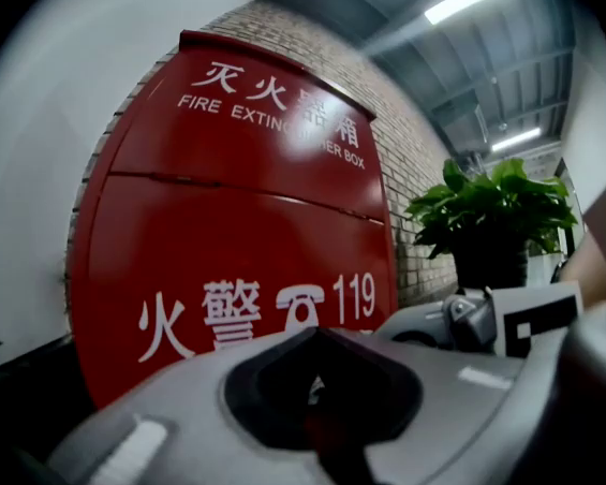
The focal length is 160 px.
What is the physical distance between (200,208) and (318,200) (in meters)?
0.11

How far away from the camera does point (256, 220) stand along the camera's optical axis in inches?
4.96

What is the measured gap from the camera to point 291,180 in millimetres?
148

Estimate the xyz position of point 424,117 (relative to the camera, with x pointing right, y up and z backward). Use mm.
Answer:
(1653, 1760, -1586)

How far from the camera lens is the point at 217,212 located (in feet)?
0.37

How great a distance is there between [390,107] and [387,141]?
53.1cm

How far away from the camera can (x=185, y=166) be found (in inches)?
4.04

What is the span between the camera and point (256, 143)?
13.5cm

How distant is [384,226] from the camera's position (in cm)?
21.2

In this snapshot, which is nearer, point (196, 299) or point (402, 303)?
point (196, 299)

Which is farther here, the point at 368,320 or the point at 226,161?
the point at 368,320

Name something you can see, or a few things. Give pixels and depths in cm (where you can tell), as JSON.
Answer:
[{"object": "plant", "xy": [491, 207]}, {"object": "brick wall", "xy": [416, 181], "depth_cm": 80.8}]

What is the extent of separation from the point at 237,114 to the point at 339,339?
0.20 m

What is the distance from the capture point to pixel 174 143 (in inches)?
3.89

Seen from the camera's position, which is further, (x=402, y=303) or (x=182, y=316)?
(x=402, y=303)

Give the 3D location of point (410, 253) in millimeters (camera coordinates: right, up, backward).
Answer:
(467, -47, -624)

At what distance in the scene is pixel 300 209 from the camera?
0.15 meters

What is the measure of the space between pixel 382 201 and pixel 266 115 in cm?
18.7
